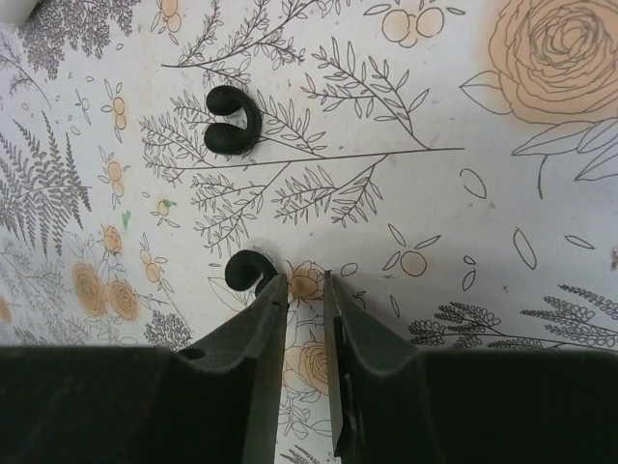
**Under 27 centimeters from the camera, point column 486, row 66?**
Yep.

**Along the viewing direction, how far away is point column 478, row 340 in cm?**
12.7

**Tell me the distance between the camera and point column 23, row 292. Report lengths in cm.**
32.5

**Point column 465, row 291 further away than point column 263, row 129?**
Nope.

**Tell me if point column 339, row 303 is nearer to the camera than 19 centimeters.**
Yep.

**Checking: how far is point column 501, row 133 from my camera right now in cm?**
10.9

